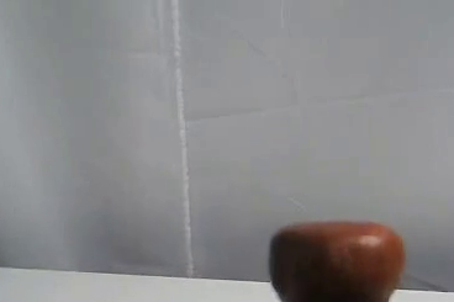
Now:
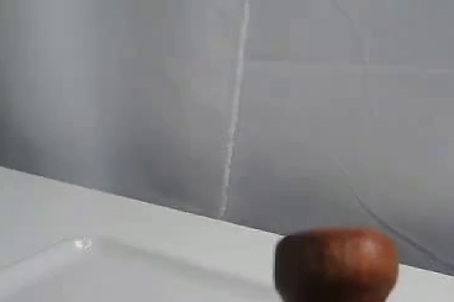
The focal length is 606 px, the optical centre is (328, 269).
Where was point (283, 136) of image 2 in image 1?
[236, 185]
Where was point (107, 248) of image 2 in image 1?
out of view
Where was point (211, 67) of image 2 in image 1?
[154, 131]
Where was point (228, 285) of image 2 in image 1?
out of view
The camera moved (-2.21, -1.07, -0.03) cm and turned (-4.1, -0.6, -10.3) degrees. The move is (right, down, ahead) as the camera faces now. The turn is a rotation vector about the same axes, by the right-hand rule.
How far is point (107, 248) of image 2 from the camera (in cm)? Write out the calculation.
Same point in image 1: out of view, so can't triangulate
Depth: about 53.6 cm
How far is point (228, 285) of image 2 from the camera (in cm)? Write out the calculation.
Same point in image 1: out of view, so can't triangulate
Depth: about 50.2 cm
